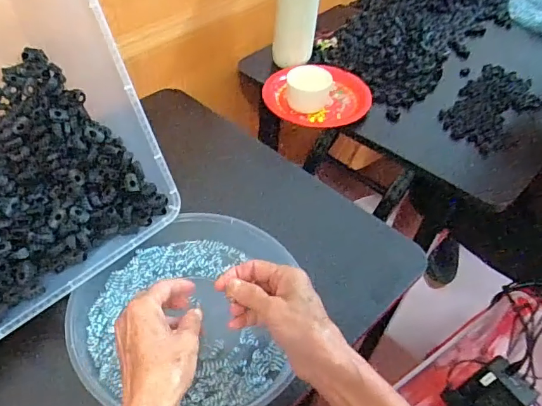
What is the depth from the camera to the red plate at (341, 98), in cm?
74.6
